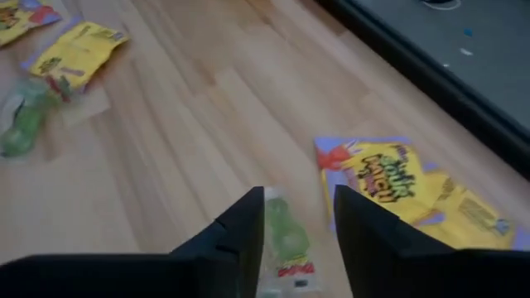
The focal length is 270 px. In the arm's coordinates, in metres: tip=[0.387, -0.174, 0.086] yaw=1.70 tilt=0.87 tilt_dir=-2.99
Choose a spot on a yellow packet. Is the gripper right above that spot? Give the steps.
Yellow packet: pixel (78, 53)
Spot straight below the gripper: (287, 240)
Gap right in the image ≈ -0.205 m
Gap up in the image ≈ 0.179 m
Image right, in the arm's axes = (cos(yaw), sin(yaw)) = (cos(1.70), sin(1.70)) = (-0.129, 0.992)
Image up, in the arm's axes = (-sin(yaw), cos(yaw)) = (-0.992, -0.129)
Move = gap right × image right + gap up × image up = -0.205 × (-0.129, 0.992) + 0.179 × (-0.992, -0.129) = (-0.151, -0.226) m
Goal = tip + move = (0.387, -0.174) + (-0.151, -0.226) = (0.236, -0.400) m
Length of the move = √((-0.151)² + (-0.226)²) = 0.272 m
Lined up (within 0.02 m)? 0.272 ≥ 0.02, so no
